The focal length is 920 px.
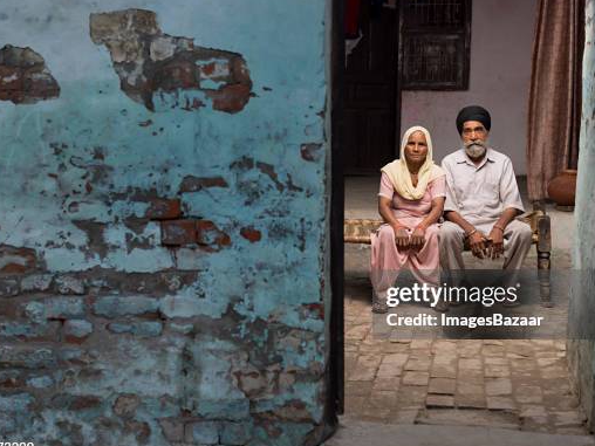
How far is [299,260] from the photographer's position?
11.4ft

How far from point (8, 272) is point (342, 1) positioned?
5.56ft

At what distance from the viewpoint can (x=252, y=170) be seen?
11.4 ft

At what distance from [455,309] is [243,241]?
2838 mm

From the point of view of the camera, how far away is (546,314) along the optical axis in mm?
5883

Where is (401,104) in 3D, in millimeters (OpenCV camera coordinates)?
(1245, -1421, 10989)

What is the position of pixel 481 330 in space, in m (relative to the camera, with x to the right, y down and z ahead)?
(1.16, 0.68, 5.74)

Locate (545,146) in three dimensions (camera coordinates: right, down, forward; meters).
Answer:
(2.33, -0.71, 8.57)

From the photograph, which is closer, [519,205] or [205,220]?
[205,220]

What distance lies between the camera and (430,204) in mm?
6022

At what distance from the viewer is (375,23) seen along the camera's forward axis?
11.0m

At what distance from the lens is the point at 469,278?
6384 millimetres

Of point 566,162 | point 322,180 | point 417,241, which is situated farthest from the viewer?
point 566,162

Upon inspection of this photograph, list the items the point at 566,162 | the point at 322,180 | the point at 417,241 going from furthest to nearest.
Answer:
the point at 566,162 → the point at 417,241 → the point at 322,180

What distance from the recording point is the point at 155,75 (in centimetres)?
349

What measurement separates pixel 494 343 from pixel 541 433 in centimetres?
174

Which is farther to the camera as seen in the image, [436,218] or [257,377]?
[436,218]

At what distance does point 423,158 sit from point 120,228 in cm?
293

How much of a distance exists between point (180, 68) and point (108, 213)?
0.64m

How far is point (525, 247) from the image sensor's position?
5901 millimetres

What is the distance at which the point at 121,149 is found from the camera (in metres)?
3.56

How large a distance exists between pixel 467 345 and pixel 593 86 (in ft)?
6.29

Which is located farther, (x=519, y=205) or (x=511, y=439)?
(x=519, y=205)
